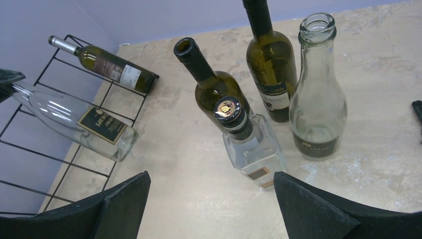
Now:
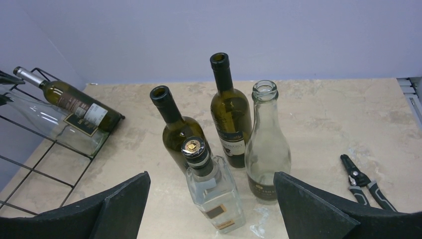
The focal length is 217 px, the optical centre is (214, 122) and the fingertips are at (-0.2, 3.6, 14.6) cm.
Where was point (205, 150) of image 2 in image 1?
[241, 111]
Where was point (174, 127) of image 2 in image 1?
[207, 84]
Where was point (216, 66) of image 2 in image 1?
[250, 4]
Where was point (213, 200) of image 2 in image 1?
[254, 164]
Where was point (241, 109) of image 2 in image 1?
[284, 55]
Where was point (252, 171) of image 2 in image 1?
[298, 126]
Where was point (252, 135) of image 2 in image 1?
[298, 86]
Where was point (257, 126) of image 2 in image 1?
[304, 75]
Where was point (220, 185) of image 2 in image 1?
[262, 143]
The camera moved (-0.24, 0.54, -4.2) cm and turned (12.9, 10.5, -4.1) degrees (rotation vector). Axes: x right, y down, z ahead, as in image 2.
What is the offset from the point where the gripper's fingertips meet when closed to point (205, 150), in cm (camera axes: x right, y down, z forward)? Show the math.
Same point in image 1: (241, 111)
Lens distortion: small
Without the rotation = (241, 111) rotated by (-12.9, -10.5, 4.1) degrees = (200, 161)
Disparity in y = 161 − 150 = 11 px
Pixels from centre = 161 − 122 = 39 px
Depth = (focal length × move down − pixels from centre × move ahead) ÷ disparity = (217 × 0.54 − 39 × (-4.2)) ÷ 11 = (117.18 − (-163.8)) ÷ 11 = 280.98 ÷ 11 = 25.5 cm
Right of the camera = (x − centre x) × depth ÷ focal length = (205 − 214) × 25.5 ÷ 217 = -1.1 cm
Down from the camera = (y − centre y) × depth ÷ focal length = (150 − 122) × 25.5 ÷ 217 = 3.3 cm
From the fingertips = (right, down, depth) − fingertips = (-1.1, 3.3, 25.5) − (-0.2, 3.6, 14.6) = (-0.9, -0.3, 10.9) cm
Between the fingers? no
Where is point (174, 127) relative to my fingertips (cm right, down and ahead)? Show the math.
Same point in image 1: (207, 84)
Lens distortion: small
Without the rotation = (207, 84) rotated by (-12.9, -10.5, 4.1) degrees = (168, 131)
Disparity in x = 168 − 174 = -6 px, too small to triangulate
Depth by eye ≈ 34.9 cm
Right of the camera = (x − centre x) × depth ÷ focal length = (174 − 214) × 34.9 ÷ 217 = -6.4 cm
Down from the camera = (y − centre y) × depth ÷ focal length = (127 − 122) × 34.9 ÷ 217 = 0.8 cm
From the fingertips = (right, down, depth) − fingertips = (-6.4, 0.8, 34.9) − (-0.2, 3.6, 14.6) = (-6.2, -2.8, 20.3) cm
Between the fingers? no
